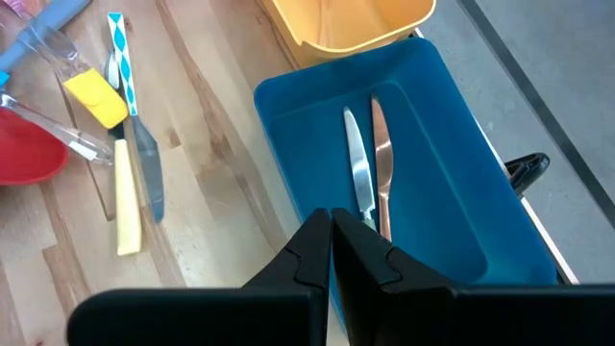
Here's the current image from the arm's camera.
Find the difference in distance from the camera, pixel (x=562, y=185) versus the teal bin near (x=423, y=126).
From the viewpoint, pixel (x=562, y=185) is farther than the teal bin near (x=423, y=126) by approximately 98.2 centimetres.
Let me know the depth of pixel (x=427, y=248).
Seen from the camera, pixel (x=427, y=248) lies at a depth of 31.5 centimetres.
Pixel (x=443, y=27) vs pixel (x=61, y=317): is the first one nearer the camera?
no
Please give distance of the teal bin near (x=423, y=126) from pixel (x=427, y=248).
Pixel (x=427, y=248) lies at a distance from the teal bin near (x=423, y=126) of about 13.2 centimetres.
